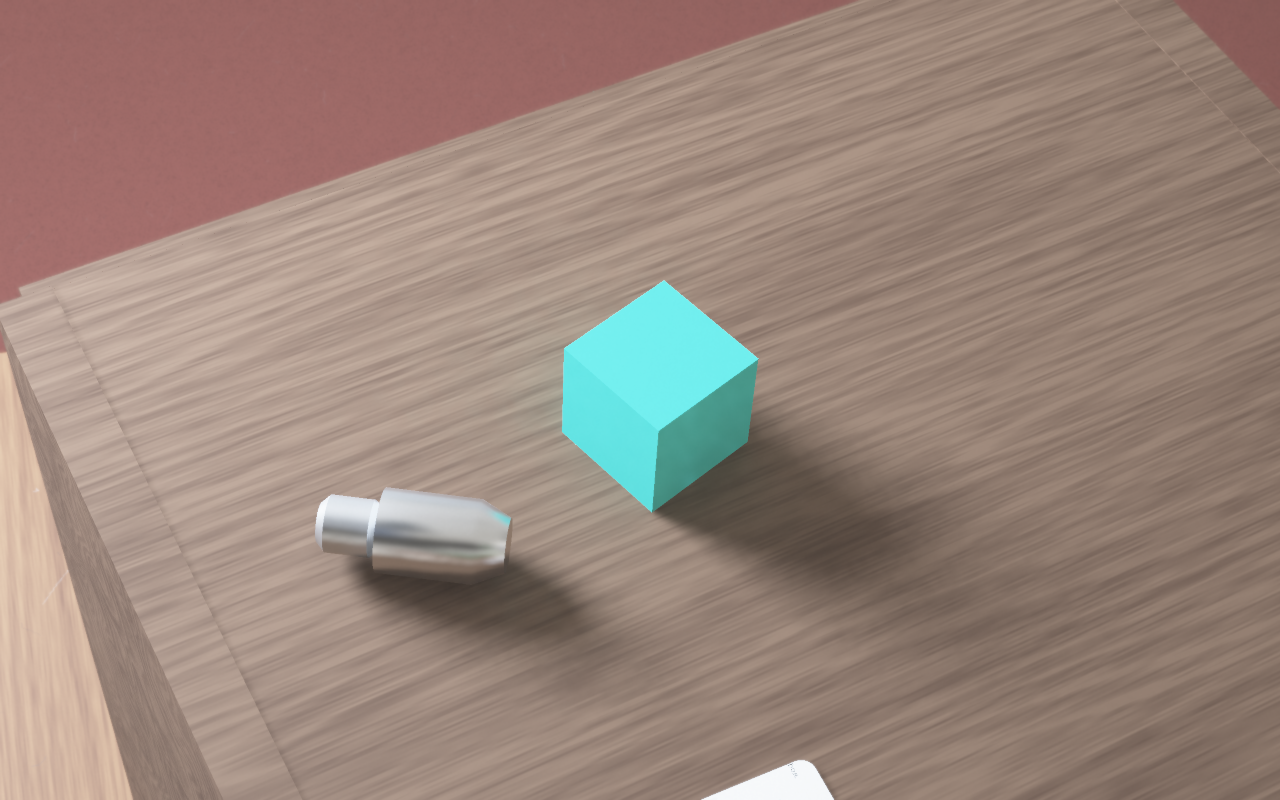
Could you tell me the width of the plug seen at 418,534? Use m.
Around 0.019 metres
Measure the plug seen at 418,534 for me, longest side. Use m.
Around 0.044 metres
For the log: distance between the plug seen at 418,534 and the cube seen at 658,395? Use m.
Around 0.062 metres
